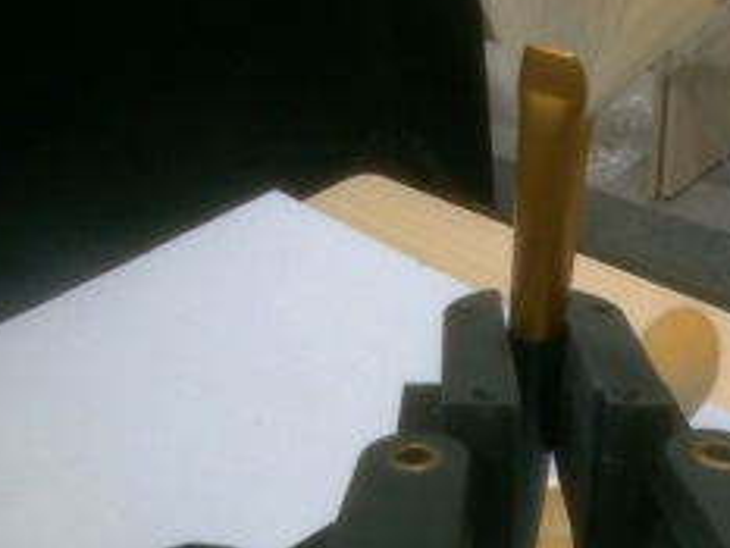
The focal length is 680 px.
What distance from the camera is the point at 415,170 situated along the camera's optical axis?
1560mm

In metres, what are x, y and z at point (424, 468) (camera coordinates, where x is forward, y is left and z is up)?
(0.068, -0.006, -0.020)

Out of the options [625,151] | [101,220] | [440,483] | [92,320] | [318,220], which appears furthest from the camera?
[625,151]

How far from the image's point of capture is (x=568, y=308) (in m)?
0.095

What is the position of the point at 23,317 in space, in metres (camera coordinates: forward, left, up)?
(0.523, 0.241, -0.032)

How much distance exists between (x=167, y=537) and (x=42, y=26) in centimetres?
82.6

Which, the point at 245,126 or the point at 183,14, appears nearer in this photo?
the point at 183,14

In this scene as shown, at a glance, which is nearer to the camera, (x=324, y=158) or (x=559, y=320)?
(x=559, y=320)

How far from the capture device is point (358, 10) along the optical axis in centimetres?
137.6

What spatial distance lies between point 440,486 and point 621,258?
1.670 m

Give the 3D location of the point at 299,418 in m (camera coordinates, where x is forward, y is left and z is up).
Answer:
(0.384, 0.035, -0.081)

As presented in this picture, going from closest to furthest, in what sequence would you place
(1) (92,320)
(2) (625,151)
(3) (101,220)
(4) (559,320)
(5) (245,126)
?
(4) (559,320) < (1) (92,320) < (3) (101,220) < (5) (245,126) < (2) (625,151)

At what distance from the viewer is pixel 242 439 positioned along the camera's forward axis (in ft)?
1.244

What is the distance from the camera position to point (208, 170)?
1.181 metres

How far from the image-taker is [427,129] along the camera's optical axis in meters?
1.478

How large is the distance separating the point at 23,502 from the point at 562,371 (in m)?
0.360

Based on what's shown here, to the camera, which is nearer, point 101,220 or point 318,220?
point 318,220

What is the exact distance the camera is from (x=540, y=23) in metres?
0.082

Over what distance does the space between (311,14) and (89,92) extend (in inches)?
17.89

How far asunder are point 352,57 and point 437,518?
141.1 cm

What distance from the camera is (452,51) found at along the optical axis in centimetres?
135.4

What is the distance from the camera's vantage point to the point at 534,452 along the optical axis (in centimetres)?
9.9

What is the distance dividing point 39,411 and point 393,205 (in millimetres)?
316
